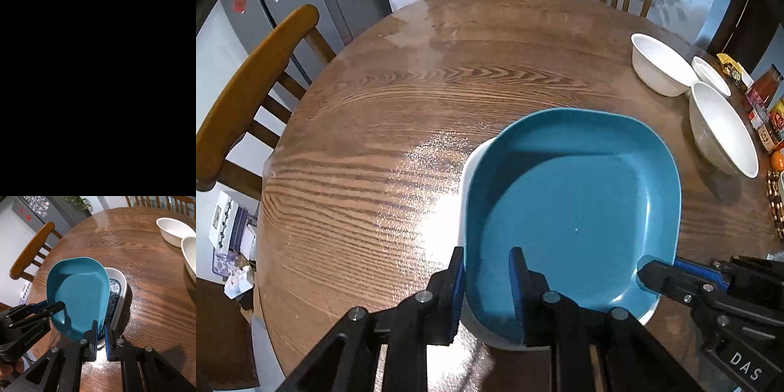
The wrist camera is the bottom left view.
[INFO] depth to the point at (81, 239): 32.5 centimeters
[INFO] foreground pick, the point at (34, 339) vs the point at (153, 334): The point at (34, 339)
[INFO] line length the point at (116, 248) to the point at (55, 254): 29.8 centimeters
